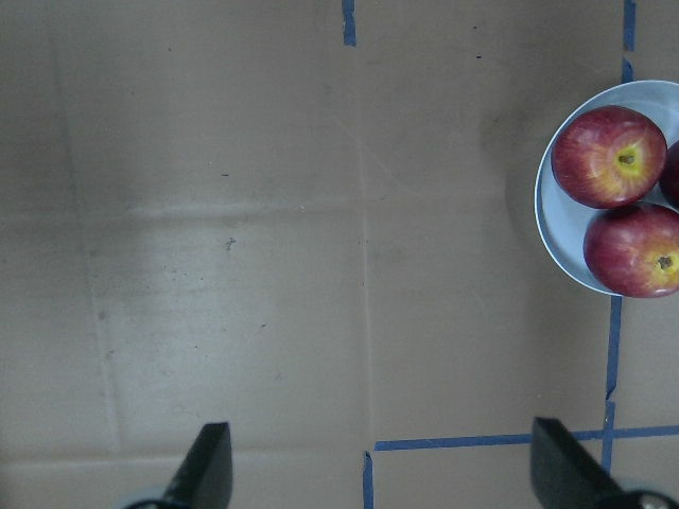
Which side of the photo is the apple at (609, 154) on, left or right?
Answer: right
In the camera image, does the apple fail to be on the gripper's left?
Answer: yes
